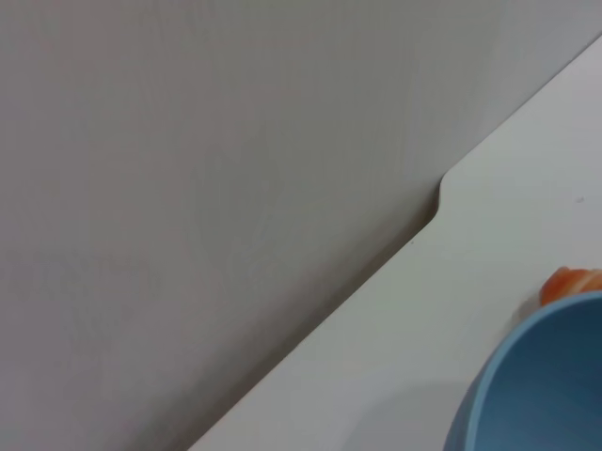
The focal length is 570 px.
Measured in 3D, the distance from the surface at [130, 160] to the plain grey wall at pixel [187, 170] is 33 millimeters.
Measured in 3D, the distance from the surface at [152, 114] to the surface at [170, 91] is 12 millimeters.
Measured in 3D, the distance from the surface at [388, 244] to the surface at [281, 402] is 177 millimeters.
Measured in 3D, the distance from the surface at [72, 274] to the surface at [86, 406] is 87 millimeters.
